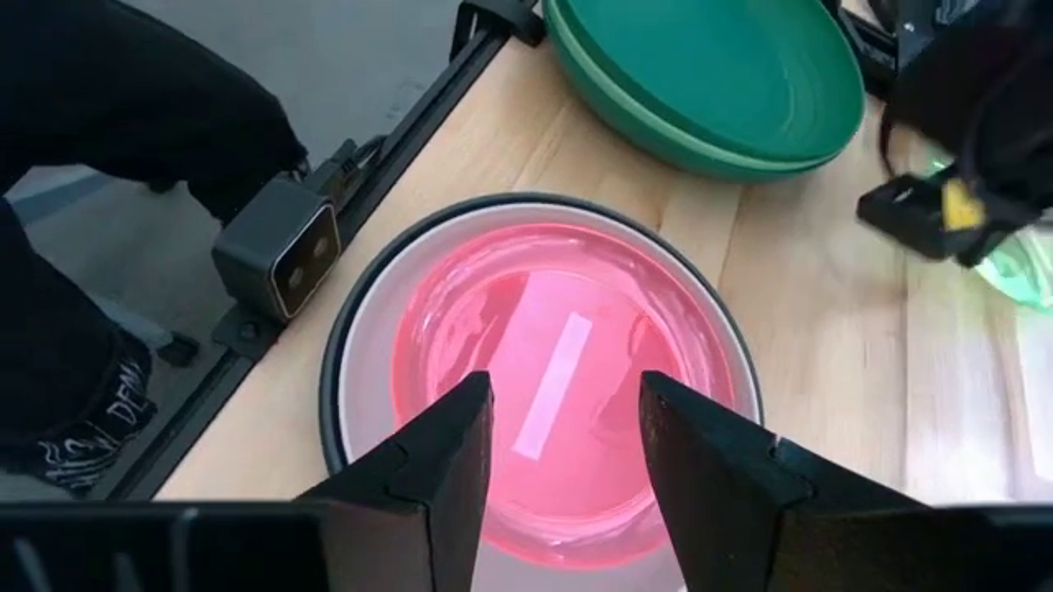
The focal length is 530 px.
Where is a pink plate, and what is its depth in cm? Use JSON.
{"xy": [560, 387], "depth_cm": 25.2}
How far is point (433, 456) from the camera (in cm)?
6.8
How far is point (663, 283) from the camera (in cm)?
27.2
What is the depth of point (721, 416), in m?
0.083
